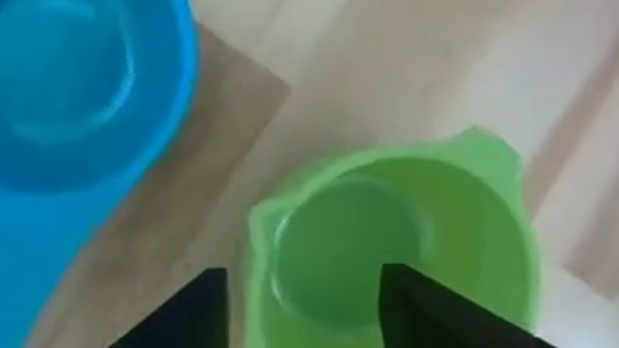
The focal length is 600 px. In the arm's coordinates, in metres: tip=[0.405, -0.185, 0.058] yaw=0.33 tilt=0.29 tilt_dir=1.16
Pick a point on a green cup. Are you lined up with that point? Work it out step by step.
Green cup: at (339, 261)
Going straight down, the gripper lands at: (244, 230)
Error right in the picture ≈ 0.027 m
Error up in the picture ≈ -0.009 m
Picture right, in the arm's axes = (cos(yaw), sin(yaw)) = (cos(0.33), sin(0.33)) = (0.946, 0.324)
Picture up, in the arm's axes = (-sin(yaw), cos(yaw)) = (-0.324, 0.946)
Move = error right × picture right + error up × picture up = 0.027 × (0.946, 0.324) + (-0.009) × (-0.324, 0.946) = (0.028, 0.000) m
New position = tip + move = (0.405, -0.185) + (0.028, 0.000) = (0.433, -0.185) m
Distance to move = √(0.028² + 0.000²) = 0.028 m
Lined up (within 0.02 m)? 0.028 ≥ 0.02, so no
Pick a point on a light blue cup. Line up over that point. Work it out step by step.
Light blue cup: at (15, 46)
Going straight down, the gripper lands at: (244, 230)
Error right in the picture ≈ -0.058 m
Error up in the picture ≈ 0.049 m
Picture right, in the arm's axes = (cos(yaw), sin(yaw)) = (cos(0.33), sin(0.33)) = (0.946, 0.324)
Picture up, in the arm's axes = (-sin(yaw), cos(yaw)) = (-0.324, 0.946)
Move = error right × picture right + error up × picture up = -0.058 × (0.946, 0.324) + 0.049 × (-0.324, 0.946) = (-0.071, 0.028) m
New position = tip + move = (0.405, -0.185) + (-0.071, 0.028) = (0.334, -0.157) m
Distance to move = √((-0.071)² + 0.028²) = 0.076 m
Lined up already (within 0.02 m)? 0.076 ≥ 0.02, so no
